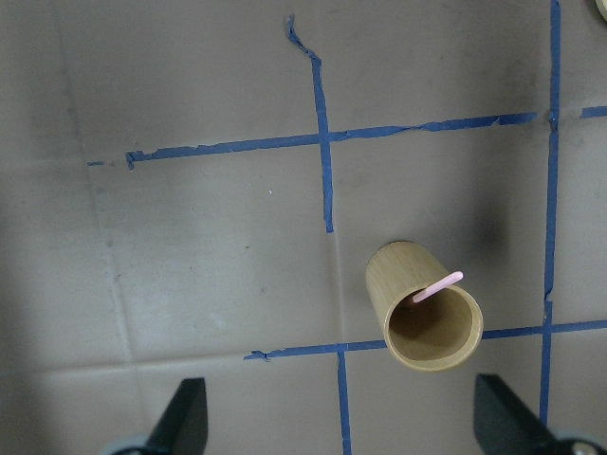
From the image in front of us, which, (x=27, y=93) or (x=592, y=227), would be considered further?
(x=592, y=227)

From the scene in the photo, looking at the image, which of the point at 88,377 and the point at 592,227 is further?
the point at 88,377

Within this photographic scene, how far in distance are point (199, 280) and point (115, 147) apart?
0.166 meters

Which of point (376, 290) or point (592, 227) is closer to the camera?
point (376, 290)

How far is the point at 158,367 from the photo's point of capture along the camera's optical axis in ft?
1.681

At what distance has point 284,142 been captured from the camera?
45.4 centimetres

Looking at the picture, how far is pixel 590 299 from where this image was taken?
0.491 m

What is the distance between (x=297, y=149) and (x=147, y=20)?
0.192 m

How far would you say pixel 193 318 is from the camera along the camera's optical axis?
0.498m

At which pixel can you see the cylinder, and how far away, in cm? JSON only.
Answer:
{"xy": [426, 321], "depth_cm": 44.4}

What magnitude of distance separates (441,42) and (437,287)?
246mm

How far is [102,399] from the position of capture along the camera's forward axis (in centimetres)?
52.2

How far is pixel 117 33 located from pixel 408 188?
33.2 cm

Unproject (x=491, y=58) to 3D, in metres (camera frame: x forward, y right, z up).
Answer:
(0.435, 0.181, 0.165)

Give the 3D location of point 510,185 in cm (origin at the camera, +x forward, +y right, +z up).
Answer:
(46.3, 21.3, 4.1)

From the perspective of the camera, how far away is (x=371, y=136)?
1.485 ft

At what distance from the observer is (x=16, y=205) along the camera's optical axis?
470 millimetres

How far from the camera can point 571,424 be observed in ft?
1.733
